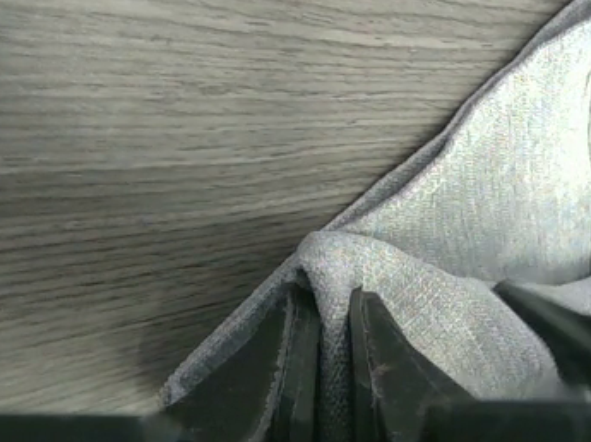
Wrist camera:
From where this photo was taken, how far away is the napkin near column 533, row 170? [millimeters]

208

What's the straight distance from pixel column 160, row 196 over to the napkin near column 533, row 170? [millimeters]

131

Quick one: pixel column 340, row 57 or pixel column 531, row 134, which is farther out from the camera?

pixel column 531, row 134

Next: pixel column 122, row 209 or pixel column 410, row 168, which is closer to the camera?

pixel column 122, row 209

